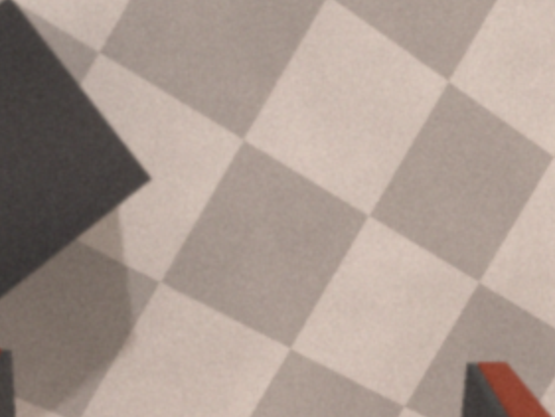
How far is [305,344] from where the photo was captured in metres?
0.18

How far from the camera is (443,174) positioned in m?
0.18

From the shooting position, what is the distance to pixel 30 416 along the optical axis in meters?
0.16

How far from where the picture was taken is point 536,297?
0.661 feet

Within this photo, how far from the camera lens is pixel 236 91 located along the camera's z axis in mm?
163

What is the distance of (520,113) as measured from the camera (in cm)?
18.8

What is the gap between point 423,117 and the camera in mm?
179

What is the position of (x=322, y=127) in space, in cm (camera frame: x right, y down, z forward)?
(1.0, -1.8, 17.1)

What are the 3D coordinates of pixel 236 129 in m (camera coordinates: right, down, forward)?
(-0.009, -0.017, 0.165)

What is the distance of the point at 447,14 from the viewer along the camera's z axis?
0.577ft

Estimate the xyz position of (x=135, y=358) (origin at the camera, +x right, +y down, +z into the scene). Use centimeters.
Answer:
(-3.1, 3.3, 16.8)

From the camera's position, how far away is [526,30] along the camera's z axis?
18.4 centimetres
